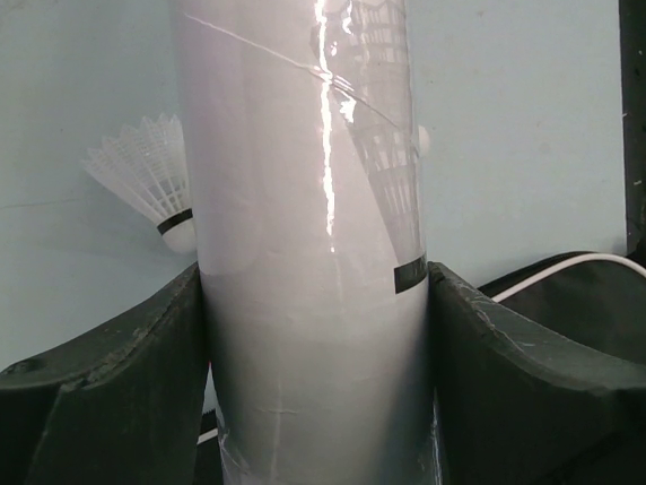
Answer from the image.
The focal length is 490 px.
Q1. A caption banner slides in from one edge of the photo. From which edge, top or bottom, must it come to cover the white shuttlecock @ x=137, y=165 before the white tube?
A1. bottom

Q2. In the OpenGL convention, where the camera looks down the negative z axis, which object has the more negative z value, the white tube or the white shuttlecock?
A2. the white shuttlecock

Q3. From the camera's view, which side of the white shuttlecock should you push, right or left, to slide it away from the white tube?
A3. right

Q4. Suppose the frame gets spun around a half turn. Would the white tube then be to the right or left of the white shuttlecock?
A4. left

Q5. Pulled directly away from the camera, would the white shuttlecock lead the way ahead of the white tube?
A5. yes

